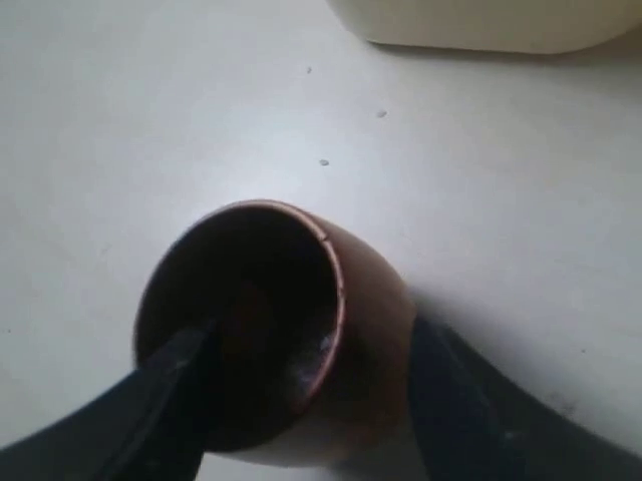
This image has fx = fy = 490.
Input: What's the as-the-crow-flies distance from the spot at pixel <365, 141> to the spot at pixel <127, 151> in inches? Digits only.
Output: 6.3
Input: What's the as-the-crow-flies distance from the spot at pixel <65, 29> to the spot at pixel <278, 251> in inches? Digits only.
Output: 13.8
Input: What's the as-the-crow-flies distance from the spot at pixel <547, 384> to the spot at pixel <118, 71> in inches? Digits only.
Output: 12.7
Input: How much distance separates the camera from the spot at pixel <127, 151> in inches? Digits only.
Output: 12.1
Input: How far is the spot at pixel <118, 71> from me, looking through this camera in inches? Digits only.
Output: 13.7
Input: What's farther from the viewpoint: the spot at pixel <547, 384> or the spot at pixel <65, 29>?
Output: spot at pixel <65, 29>
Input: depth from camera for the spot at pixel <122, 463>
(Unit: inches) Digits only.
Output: 2.5
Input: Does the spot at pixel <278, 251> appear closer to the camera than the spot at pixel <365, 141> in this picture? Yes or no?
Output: yes
